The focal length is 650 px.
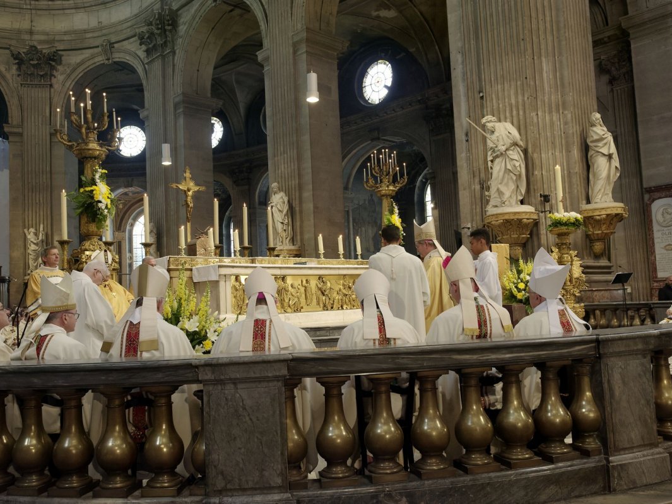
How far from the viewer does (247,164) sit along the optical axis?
31.3 m

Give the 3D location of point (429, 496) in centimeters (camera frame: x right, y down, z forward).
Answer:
(41, 107, 287)

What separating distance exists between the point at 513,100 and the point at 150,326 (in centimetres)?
821

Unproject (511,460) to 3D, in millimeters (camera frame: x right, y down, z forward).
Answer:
(820, 976, 3049)

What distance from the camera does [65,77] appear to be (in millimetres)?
23554

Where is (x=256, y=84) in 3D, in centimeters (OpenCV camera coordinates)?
(-376, -790, 3066)

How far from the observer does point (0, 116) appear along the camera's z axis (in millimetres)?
28214

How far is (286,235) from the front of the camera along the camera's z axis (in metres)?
16.4

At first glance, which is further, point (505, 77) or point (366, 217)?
point (366, 217)

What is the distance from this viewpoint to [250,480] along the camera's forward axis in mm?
2736

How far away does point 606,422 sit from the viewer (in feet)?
10.6

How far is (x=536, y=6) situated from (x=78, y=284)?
8.55 metres

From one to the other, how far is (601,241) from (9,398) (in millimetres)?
8976

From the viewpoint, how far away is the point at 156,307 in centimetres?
416

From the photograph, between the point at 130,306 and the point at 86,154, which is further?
the point at 86,154

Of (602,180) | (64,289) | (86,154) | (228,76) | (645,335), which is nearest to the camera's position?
(645,335)

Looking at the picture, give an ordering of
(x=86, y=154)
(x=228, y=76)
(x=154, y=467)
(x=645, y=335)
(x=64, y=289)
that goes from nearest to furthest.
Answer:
(x=154, y=467) < (x=645, y=335) < (x=64, y=289) < (x=86, y=154) < (x=228, y=76)

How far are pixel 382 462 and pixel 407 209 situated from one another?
27.8 meters

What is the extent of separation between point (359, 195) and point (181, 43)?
12346 mm

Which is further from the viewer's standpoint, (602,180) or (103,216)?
(602,180)

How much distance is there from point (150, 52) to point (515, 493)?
22.0 meters

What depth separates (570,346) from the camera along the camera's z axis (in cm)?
319

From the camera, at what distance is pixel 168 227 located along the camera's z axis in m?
21.0
